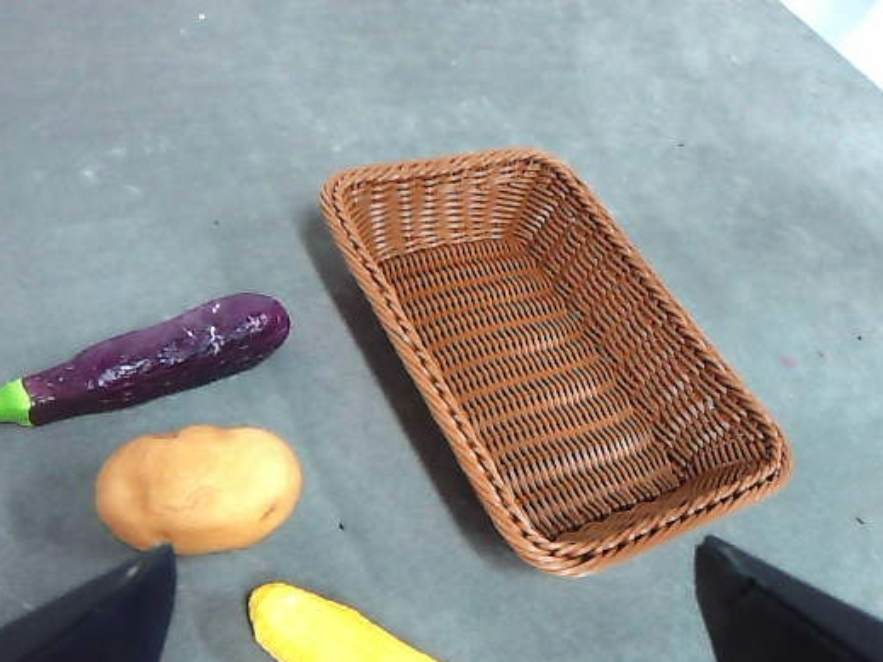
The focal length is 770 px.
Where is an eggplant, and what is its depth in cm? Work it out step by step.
Location: (227, 336)
Edges: (118, 336), (141, 402)
Apparent size = sqrt((141 - 118)**2 + (402 - 336)**2) = 70 px
Real size ~ 3.7 cm
Depth = focal length * real size / apparent size = 770 * 3.7 / 70 = 40.7 cm
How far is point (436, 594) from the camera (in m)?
0.411
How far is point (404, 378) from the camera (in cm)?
49.2
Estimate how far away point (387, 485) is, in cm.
44.3
